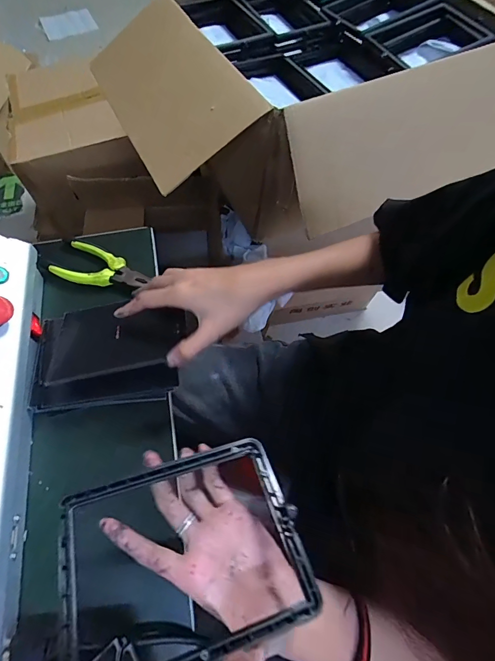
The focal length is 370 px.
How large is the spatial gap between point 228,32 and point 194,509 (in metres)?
0.758

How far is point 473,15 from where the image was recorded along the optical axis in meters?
0.550

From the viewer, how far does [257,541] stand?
1.079 feet

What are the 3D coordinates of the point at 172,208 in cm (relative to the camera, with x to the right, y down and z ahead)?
(-20.3, -32.8, 91.7)

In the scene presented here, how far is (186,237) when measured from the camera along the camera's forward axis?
3.390 feet

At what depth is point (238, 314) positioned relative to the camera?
35.0 cm

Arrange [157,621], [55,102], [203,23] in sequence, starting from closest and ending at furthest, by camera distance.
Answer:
[157,621] → [203,23] → [55,102]

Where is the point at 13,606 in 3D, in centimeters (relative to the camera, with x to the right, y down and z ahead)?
(-20.7, 23.5, 33.6)

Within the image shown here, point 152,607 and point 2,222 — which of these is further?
point 2,222

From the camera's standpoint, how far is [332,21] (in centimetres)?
56.8

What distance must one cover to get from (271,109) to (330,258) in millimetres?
226

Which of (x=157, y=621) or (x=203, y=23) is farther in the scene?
(x=203, y=23)

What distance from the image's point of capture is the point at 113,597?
360 millimetres

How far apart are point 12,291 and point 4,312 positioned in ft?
0.128

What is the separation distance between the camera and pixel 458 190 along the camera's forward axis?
0.936 feet

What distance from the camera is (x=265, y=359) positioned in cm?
57.9

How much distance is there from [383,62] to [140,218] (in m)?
0.657

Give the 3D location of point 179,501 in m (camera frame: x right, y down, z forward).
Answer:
(-0.060, 0.138, 0.324)

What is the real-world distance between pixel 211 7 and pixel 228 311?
0.608 m

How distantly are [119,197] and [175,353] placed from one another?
2.170 feet

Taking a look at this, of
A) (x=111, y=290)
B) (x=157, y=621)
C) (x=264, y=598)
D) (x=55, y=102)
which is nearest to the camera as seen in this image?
(x=264, y=598)

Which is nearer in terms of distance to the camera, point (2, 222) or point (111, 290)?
point (111, 290)

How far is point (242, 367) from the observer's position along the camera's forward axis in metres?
0.567
